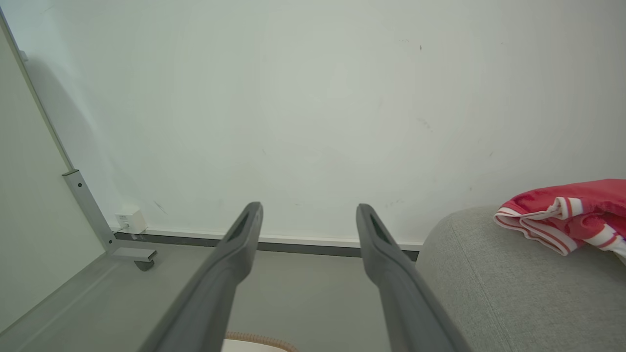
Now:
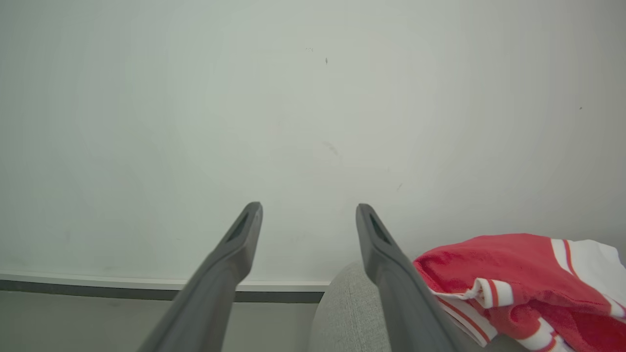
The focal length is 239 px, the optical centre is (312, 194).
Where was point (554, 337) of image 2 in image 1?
[616, 236]
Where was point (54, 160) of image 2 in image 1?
[215, 153]
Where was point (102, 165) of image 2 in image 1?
[247, 154]
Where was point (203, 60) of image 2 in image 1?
[319, 66]
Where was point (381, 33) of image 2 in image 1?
[470, 16]
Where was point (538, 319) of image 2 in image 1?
[603, 224]
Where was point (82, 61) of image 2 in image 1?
[234, 80]
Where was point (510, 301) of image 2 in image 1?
[581, 211]
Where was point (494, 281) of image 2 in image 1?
[569, 198]
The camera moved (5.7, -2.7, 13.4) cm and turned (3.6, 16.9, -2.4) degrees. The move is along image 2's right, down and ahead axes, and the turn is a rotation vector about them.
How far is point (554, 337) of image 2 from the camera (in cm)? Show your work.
Same point in image 1: (616, 236)
Lens distortion: too large to triangulate
Depth ≈ 14.1 cm
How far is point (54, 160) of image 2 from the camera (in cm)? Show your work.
Same point in image 1: (215, 153)
Lens distortion: too large to triangulate
Depth ≈ 47.7 cm
